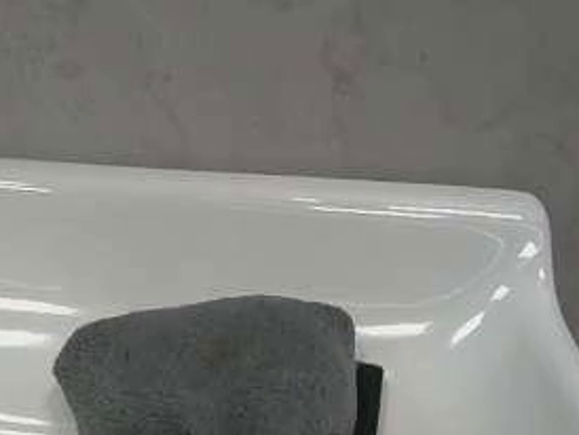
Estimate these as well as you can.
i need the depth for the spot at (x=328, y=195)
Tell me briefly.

The spot at (x=328, y=195) sits 12.0 in from the camera.

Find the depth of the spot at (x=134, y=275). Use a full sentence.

The z-distance from the camera to the spot at (x=134, y=275) is 11.5 in.

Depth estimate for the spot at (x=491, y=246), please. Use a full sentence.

The z-distance from the camera to the spot at (x=491, y=246) is 11.6 in.

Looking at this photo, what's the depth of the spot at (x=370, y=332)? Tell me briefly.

The depth of the spot at (x=370, y=332) is 11.3 in.

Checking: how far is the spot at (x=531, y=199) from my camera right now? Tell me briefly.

The scene depth at the spot at (x=531, y=199) is 12.3 in.

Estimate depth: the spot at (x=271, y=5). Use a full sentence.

The distance from the camera to the spot at (x=271, y=5) is 11.6 in.

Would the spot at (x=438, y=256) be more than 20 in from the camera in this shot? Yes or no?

no

